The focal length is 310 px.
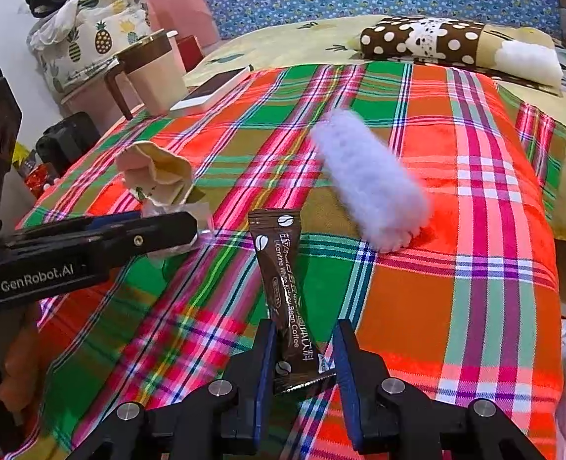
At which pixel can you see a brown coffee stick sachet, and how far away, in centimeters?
(278, 272), 13.1 centimeters

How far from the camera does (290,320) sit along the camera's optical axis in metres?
0.117

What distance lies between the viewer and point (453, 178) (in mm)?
168

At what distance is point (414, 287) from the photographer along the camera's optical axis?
0.433 feet

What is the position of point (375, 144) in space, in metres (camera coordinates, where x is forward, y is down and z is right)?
(0.167, -0.050, 0.053)

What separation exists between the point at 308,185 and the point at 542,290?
0.511 feet

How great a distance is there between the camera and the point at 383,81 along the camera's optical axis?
11.51 inches

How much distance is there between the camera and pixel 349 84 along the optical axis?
11.52 inches

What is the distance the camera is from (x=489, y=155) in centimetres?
17.1

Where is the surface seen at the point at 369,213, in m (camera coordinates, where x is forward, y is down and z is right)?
(0.147, -0.009, 0.043)

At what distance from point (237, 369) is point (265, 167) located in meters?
0.175

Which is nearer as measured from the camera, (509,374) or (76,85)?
(509,374)

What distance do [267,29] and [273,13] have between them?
0.363 feet

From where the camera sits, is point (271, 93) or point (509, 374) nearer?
point (509, 374)

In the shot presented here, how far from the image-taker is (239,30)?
50.62 inches

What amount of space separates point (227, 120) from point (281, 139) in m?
0.090

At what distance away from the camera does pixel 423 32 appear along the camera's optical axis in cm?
51.5

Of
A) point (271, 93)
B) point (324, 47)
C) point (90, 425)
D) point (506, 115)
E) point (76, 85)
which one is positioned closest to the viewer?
point (90, 425)
